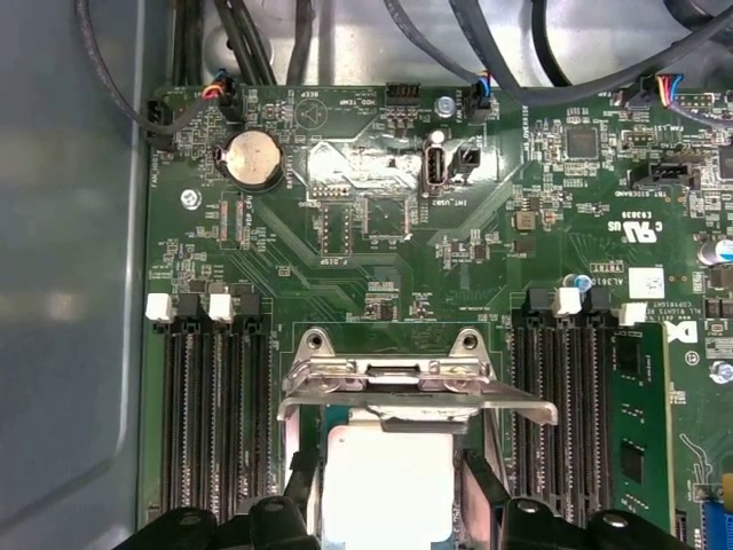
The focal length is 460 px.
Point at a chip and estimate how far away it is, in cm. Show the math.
Location: (581, 138)
Edges: (582, 126), (582, 158)
Apparent size = 158 − 126 = 32 px
Actual size ≈ 1.2 cm
Distance from the camera = focal length × actual size ÷ apparent size = 460 × 1.2 ÷ 32 = 17.2 cm
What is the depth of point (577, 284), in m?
0.160
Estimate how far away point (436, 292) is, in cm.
16.6
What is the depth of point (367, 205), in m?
0.168
